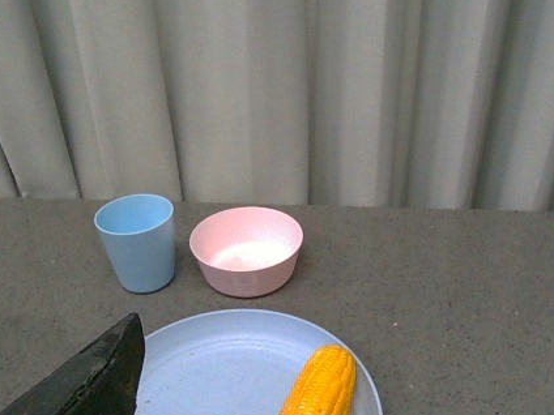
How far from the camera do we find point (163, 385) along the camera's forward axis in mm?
439

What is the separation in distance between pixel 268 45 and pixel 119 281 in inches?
12.31

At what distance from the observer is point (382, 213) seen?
0.69 m

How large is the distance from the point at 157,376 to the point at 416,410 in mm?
216

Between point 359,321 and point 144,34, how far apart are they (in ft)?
1.32

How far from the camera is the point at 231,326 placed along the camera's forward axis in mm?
479

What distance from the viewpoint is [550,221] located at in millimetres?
656

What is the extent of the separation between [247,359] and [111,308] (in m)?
0.17

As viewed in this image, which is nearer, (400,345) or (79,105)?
(400,345)

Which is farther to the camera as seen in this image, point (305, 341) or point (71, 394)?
point (305, 341)

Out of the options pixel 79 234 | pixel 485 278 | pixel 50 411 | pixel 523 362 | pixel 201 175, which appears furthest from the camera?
pixel 201 175

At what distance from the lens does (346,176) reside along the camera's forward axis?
0.69 metres

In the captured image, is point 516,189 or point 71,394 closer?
point 71,394

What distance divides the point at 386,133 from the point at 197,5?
0.27 meters

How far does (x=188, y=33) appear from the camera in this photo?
0.61 meters

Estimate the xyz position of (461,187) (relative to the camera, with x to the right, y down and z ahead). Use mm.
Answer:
(246, -27, 680)

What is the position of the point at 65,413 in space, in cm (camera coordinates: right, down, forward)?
(-3.0, 2.9, 7.4)

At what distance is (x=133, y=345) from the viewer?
96 mm

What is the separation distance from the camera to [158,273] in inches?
21.46

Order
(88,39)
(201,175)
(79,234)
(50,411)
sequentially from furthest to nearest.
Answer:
(201,175)
(79,234)
(88,39)
(50,411)

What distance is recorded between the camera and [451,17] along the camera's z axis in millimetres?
589

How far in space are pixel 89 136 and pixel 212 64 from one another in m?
0.20

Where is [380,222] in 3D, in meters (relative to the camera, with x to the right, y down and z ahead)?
(0.135, 0.019, 0.666)
